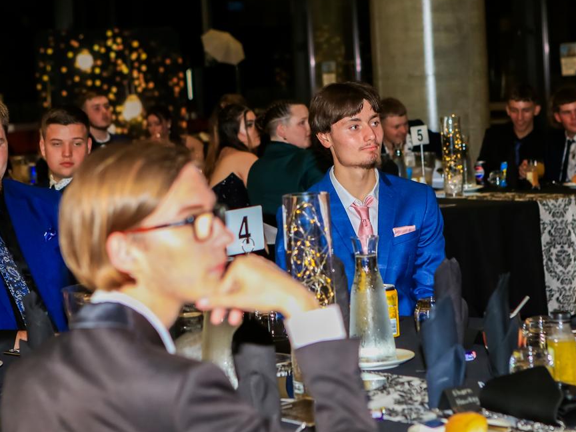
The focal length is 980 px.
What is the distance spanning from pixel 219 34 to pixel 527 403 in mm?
10534

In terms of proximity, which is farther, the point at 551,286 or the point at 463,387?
the point at 551,286

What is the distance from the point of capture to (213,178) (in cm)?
654

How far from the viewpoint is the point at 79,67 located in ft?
34.3

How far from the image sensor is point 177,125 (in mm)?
10043

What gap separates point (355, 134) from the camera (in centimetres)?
359

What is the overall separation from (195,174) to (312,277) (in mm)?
794

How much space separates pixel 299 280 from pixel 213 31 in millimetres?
10129

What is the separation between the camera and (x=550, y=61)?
1073 cm

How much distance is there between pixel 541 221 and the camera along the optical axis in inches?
229

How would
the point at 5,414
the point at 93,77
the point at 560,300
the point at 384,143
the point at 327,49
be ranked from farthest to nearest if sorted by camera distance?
the point at 327,49 > the point at 93,77 > the point at 384,143 > the point at 560,300 > the point at 5,414

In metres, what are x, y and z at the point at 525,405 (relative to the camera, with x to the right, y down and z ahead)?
(0.44, 0.36, 1.83)

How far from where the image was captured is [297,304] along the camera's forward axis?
4.99 ft

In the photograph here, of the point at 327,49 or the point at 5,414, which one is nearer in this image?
the point at 5,414

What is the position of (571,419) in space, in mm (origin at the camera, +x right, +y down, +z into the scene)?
(527, 379, 1812)

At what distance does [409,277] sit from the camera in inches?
137

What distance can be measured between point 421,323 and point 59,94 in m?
8.84

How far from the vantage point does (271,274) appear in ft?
5.08

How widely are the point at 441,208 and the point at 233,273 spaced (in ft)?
14.6

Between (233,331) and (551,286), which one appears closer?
(233,331)

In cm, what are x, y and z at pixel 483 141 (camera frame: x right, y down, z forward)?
(158, -60, 787)

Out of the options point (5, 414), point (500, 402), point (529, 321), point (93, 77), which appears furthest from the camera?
point (93, 77)

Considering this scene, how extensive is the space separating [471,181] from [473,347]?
4.35 meters
